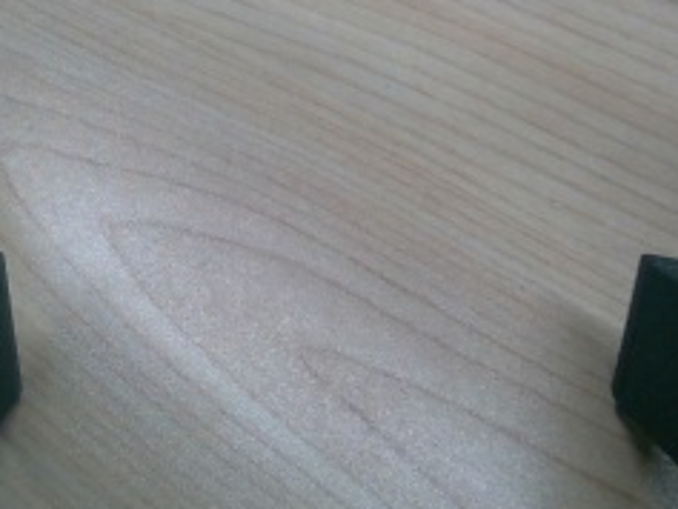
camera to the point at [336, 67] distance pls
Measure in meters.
0.138

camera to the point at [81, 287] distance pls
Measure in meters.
0.110

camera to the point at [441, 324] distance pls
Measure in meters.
0.113

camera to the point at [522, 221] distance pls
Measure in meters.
0.124

